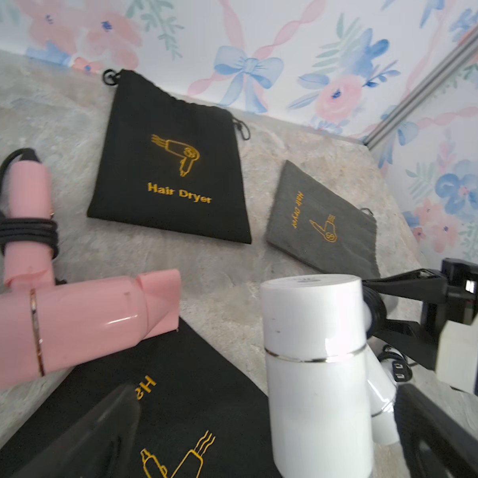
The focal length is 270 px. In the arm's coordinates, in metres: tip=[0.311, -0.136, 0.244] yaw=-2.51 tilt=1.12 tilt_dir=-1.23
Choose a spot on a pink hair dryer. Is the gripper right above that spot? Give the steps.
Pink hair dryer: pixel (56, 327)
Where the gripper would land: (150, 416)
Gap right in the image ≈ -0.092 m
Gap up in the image ≈ 0.051 m
Image right, in the arm's axes = (cos(yaw), sin(yaw)) = (cos(-2.51), sin(-2.51)) = (-0.807, -0.590)
Image up, in the arm's axes = (-sin(yaw), cos(yaw)) = (0.590, -0.807)
Move = gap right × image right + gap up × image up = -0.092 × (-0.807, -0.590) + 0.051 × (0.590, -0.807) = (0.104, 0.013) m
New position = tip + move = (0.311, -0.136) + (0.104, 0.013) = (0.415, -0.123) m
Distance to move = √(0.104² + 0.013²) = 0.105 m
Lined up (within 0.02 m)? 0.105 ≥ 0.02, so no
